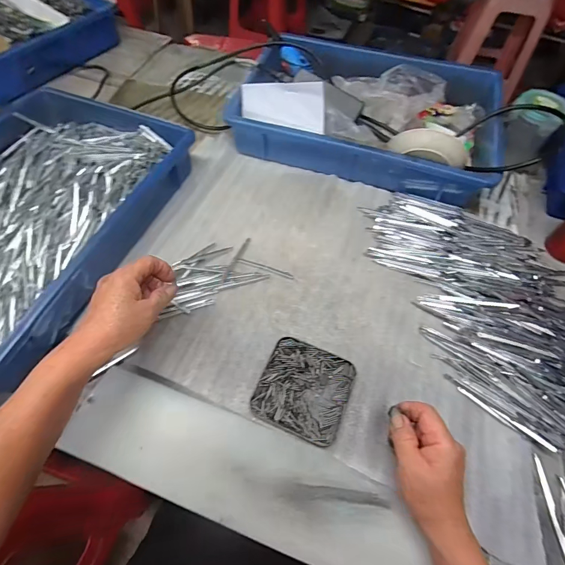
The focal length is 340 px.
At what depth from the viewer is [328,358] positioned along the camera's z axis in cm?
41.0

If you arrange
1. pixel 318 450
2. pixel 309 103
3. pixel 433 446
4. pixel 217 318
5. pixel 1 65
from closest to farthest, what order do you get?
pixel 433 446 < pixel 318 450 < pixel 217 318 < pixel 309 103 < pixel 1 65

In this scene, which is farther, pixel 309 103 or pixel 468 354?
pixel 309 103

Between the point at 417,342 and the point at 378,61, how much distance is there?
0.50 m

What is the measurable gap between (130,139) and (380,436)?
554 mm

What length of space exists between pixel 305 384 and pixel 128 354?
0.21m

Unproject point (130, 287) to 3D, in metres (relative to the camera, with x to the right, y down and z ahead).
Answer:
(-0.144, 0.004, 0.325)

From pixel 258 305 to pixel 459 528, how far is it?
0.30 meters

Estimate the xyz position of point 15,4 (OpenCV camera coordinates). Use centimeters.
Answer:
(-49.9, -52.0, 63.9)

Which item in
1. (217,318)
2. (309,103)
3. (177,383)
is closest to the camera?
(177,383)

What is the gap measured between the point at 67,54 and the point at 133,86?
137 millimetres

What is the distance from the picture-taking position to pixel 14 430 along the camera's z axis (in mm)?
253

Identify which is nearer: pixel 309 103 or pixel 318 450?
pixel 318 450

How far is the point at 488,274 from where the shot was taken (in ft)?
1.51

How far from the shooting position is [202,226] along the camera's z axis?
1.683 ft

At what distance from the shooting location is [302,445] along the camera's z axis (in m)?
0.35

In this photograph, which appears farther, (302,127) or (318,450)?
(302,127)

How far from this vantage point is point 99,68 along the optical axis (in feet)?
2.25

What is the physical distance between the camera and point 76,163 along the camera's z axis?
0.52 m

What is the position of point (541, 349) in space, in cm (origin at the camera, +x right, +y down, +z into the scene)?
(31.0, 8.0, 40.8)

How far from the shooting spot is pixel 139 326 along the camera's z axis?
32.4 cm

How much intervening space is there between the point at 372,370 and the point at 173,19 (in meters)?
2.05

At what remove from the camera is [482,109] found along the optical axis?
0.60 m
